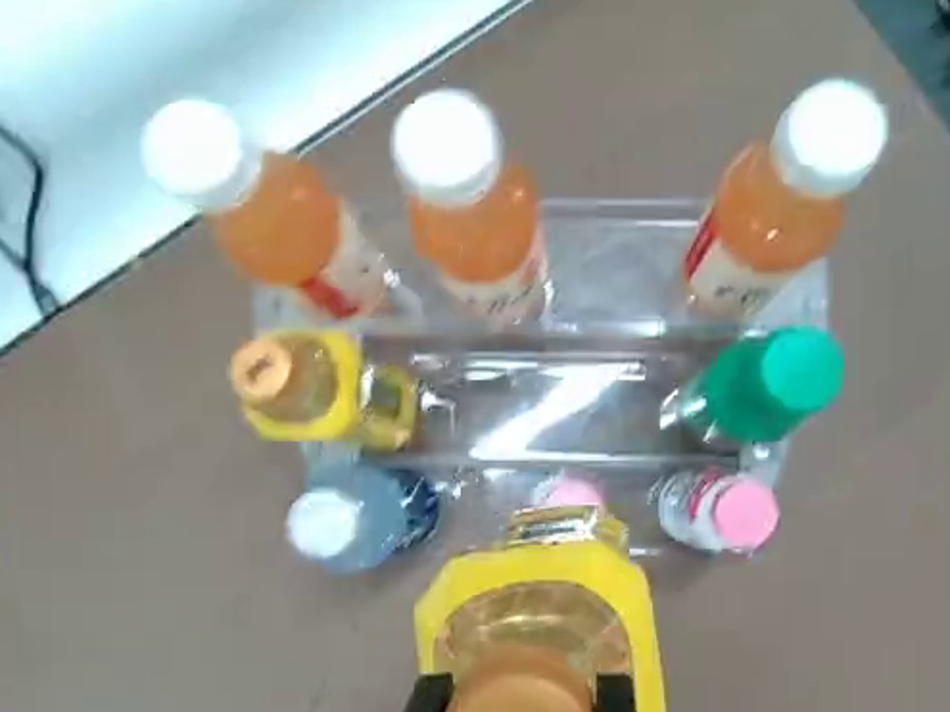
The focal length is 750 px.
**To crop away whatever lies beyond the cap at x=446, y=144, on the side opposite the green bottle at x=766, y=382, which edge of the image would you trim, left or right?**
left

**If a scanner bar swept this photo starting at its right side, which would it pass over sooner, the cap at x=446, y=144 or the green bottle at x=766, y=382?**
the green bottle

